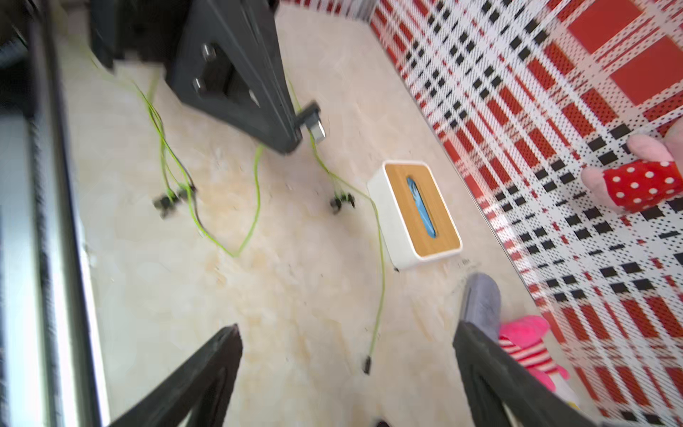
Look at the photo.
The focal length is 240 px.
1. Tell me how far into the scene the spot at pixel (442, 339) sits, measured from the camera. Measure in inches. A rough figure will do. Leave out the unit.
16
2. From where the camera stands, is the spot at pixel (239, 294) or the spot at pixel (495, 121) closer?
spot at pixel (239, 294)
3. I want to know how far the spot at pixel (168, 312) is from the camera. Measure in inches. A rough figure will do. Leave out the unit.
10
